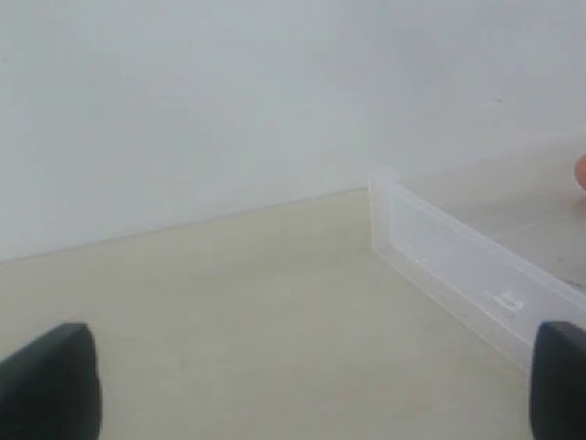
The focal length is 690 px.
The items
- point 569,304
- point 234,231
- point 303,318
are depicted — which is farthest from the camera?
point 234,231

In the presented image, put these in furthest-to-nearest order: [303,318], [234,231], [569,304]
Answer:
[234,231] > [303,318] > [569,304]

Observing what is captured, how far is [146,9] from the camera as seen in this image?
1.889ft

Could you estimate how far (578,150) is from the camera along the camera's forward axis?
2.100ft

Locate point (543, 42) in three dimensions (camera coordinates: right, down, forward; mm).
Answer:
(248, -176, 677)

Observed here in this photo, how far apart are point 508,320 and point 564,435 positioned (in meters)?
0.345

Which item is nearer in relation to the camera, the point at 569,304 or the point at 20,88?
the point at 569,304

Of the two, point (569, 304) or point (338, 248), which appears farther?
point (338, 248)

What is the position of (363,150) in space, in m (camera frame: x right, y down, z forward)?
(0.071, -0.069, 0.685)

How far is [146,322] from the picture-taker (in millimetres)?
535

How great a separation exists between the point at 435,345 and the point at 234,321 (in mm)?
151

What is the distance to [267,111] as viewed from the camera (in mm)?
642

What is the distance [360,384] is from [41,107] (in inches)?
14.17

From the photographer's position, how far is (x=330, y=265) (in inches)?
22.76

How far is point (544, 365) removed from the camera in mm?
111

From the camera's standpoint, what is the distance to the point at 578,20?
2.212 feet

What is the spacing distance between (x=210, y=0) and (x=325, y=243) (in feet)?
0.755

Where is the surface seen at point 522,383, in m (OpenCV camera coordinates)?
(0.140, 0.100, 0.419)

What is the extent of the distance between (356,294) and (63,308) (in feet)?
0.781

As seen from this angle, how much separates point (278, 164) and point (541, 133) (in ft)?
0.942

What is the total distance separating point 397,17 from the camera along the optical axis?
629 millimetres

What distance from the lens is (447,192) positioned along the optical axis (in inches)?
23.72

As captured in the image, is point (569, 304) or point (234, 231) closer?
point (569, 304)
